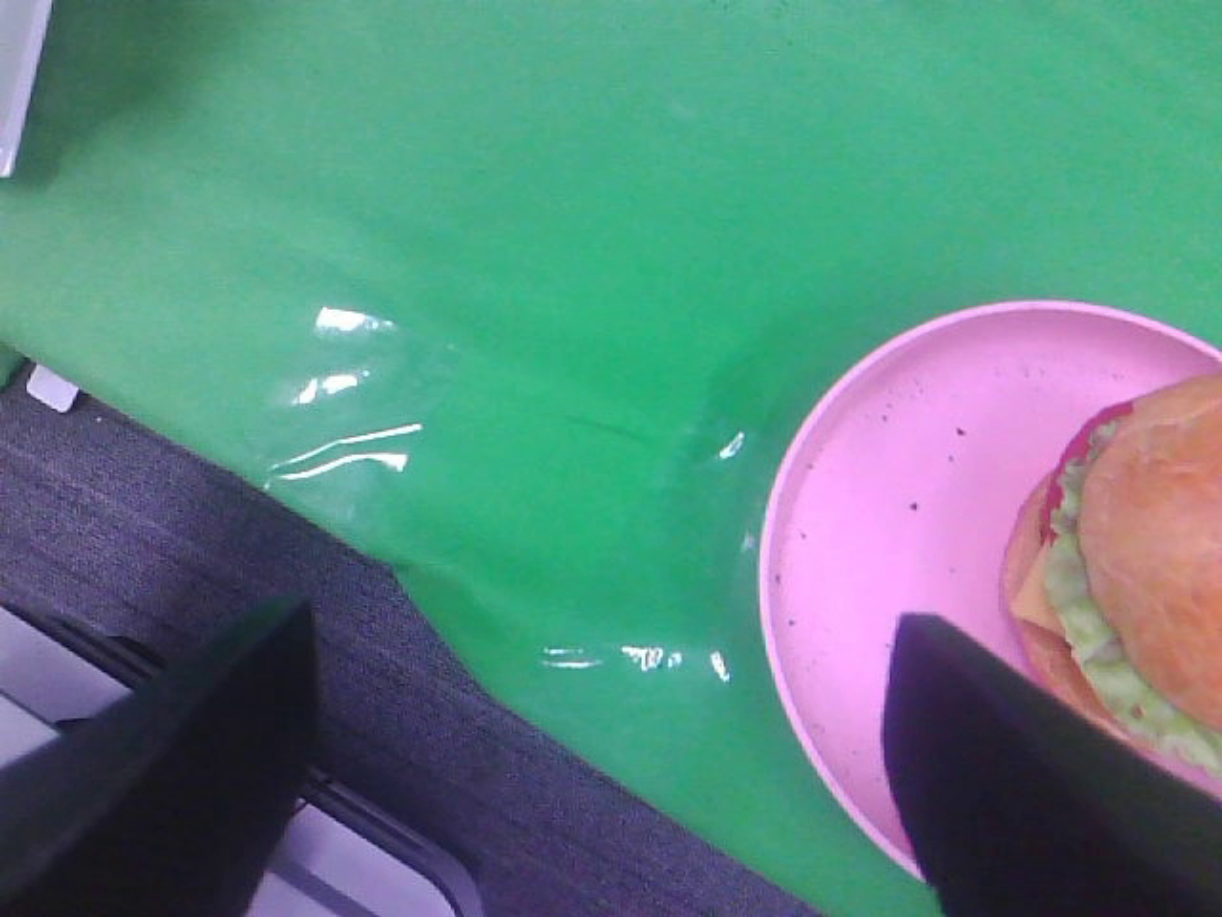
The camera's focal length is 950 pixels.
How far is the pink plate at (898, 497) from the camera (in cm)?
33.2
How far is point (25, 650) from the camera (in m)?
0.739
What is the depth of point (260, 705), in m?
0.099
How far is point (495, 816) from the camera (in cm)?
96.5
